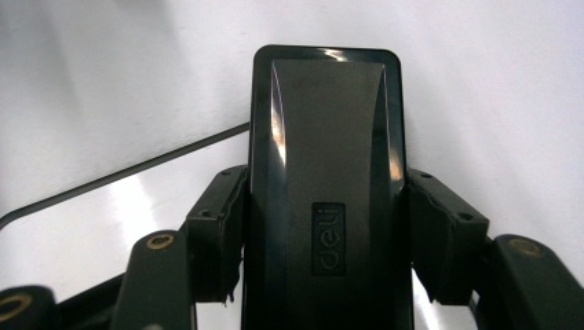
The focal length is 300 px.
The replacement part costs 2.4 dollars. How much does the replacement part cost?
The replacement part costs 2.4 dollars.

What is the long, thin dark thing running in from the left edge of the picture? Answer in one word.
Cable

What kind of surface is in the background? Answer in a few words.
A shiny white surface

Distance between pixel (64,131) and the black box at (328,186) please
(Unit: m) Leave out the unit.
0.110

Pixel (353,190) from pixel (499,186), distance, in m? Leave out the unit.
0.086

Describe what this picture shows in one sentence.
A black oblong object marked "deli" sits between the two dark jaws of a gripper, with a thin dark cable to the left.

